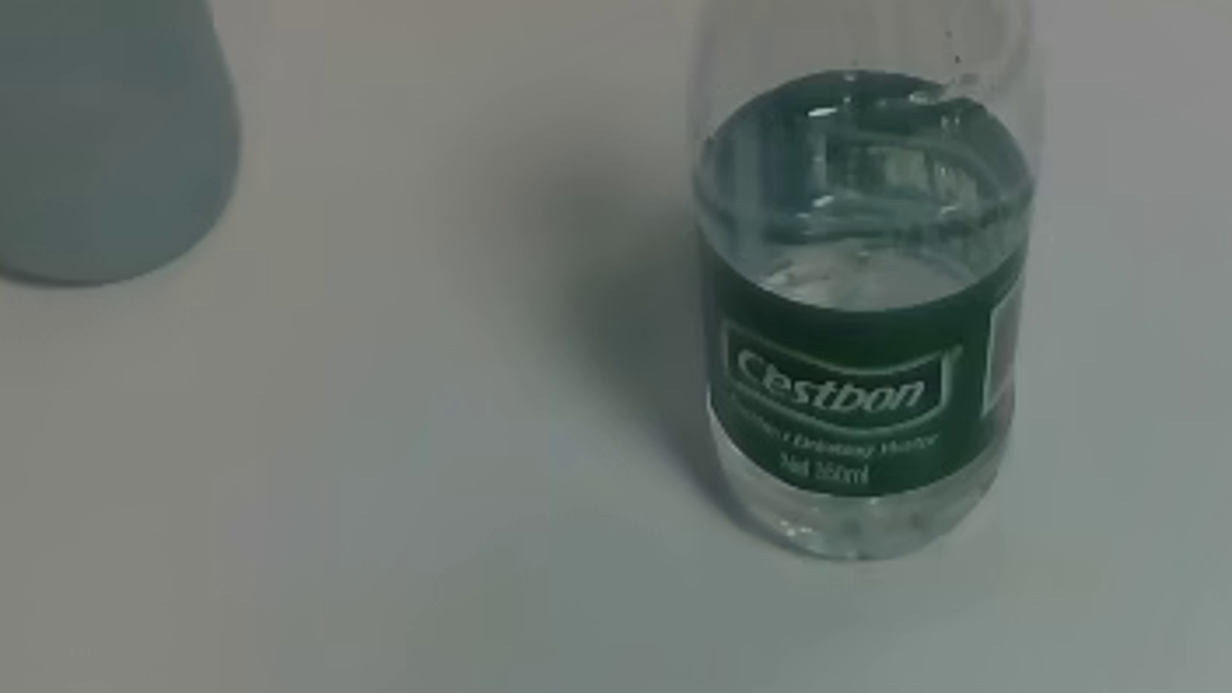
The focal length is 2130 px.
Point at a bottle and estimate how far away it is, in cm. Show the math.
Position in the image: (866, 82)
Opposite edges: (694, 154), (1037, 154)
Apparent span = 1037 - 694 = 343 px
Real span: about 5.7 cm
Depth = focal length * real span / apparent span = 2130 * 5.7 / 343 = 35.4 cm
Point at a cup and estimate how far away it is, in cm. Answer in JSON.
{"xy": [96, 78], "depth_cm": 41.2}
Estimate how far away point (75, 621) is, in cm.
40.9
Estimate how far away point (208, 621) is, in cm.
41.0
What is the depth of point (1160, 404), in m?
0.454
